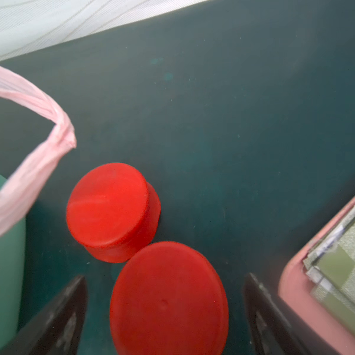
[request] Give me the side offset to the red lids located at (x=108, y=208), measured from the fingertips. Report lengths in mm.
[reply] 38 to the left
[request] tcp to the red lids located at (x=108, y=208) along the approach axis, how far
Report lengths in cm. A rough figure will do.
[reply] 5
